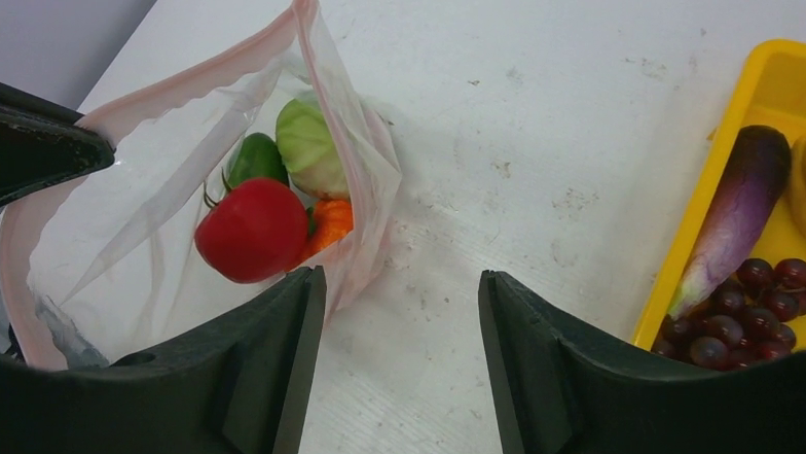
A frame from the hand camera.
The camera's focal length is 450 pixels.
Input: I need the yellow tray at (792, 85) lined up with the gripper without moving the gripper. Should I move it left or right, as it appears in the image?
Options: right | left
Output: left
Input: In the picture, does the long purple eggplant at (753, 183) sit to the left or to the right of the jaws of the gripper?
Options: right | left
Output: right
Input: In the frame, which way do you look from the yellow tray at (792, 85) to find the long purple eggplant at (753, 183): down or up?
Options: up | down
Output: down
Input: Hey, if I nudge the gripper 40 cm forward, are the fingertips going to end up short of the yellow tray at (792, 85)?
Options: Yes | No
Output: No
